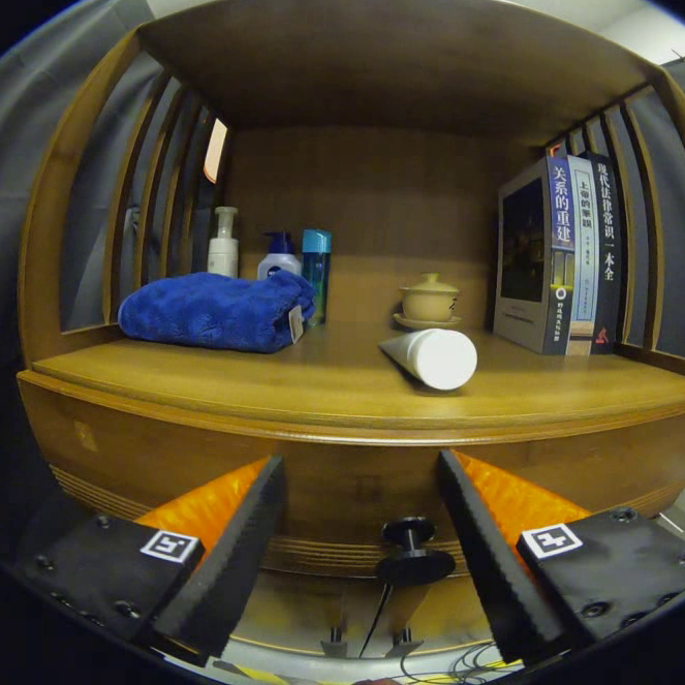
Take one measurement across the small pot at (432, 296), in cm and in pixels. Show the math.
Actual size ≈ 7.0 cm
Edges: (403, 295), (455, 298)
Size in pixels = sqrt((455 - 403)^2 + (298 - 295)^2) = 52 px
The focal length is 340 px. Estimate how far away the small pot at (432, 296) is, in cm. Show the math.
Distance = focal length * actual size / size in pixels = 340 * 7.0 / 52 = 45.8 cm
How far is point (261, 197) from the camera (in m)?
0.503
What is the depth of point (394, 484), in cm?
15.1
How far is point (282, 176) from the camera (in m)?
0.497
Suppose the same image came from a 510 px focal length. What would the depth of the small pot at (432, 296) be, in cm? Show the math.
Distance = focal length * actual size / size in pixels = 510 * 7.0 / 52 = 68.7 cm
